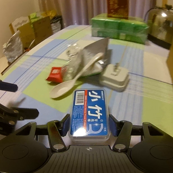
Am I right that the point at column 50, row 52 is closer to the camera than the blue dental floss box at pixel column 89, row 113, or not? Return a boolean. false
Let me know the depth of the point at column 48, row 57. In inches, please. 13.8 inches
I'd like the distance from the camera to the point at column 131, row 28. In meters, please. 0.366 meters
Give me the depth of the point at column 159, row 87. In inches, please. 8.8 inches
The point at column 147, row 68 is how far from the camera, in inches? 10.9 inches
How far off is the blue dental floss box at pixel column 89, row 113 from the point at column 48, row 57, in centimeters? 30.4 centimeters
